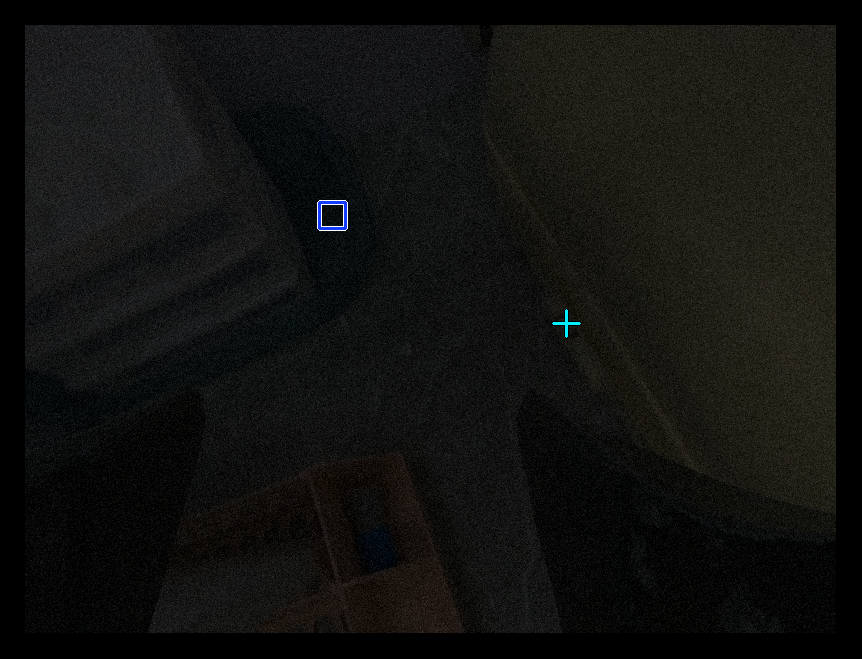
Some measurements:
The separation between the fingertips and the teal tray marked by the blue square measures 17.7 inches.
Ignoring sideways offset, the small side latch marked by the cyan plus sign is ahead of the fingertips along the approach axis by 6.7 inches.
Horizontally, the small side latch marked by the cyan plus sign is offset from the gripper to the right.
